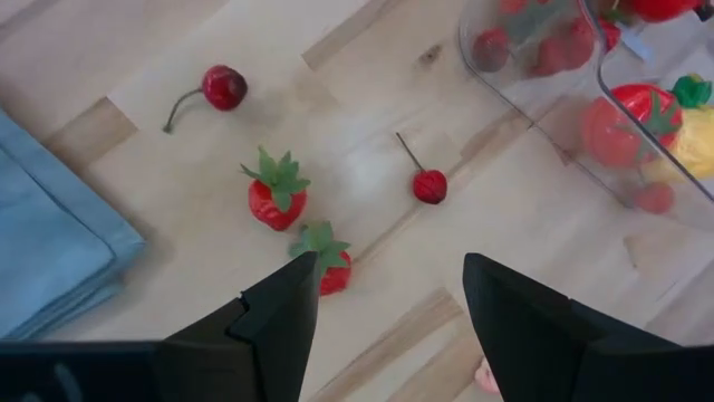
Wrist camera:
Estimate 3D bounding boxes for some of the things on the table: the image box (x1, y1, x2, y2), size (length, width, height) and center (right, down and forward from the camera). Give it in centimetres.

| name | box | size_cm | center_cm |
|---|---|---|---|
| red strawberry | [241, 146, 310, 231] | [4.3, 3.2, 3.3] | [-4.5, -0.6, 20.3] |
| red strawberry | [396, 133, 447, 204] | [4.6, 2.0, 1.7] | [4.3, -2.2, 23.1] |

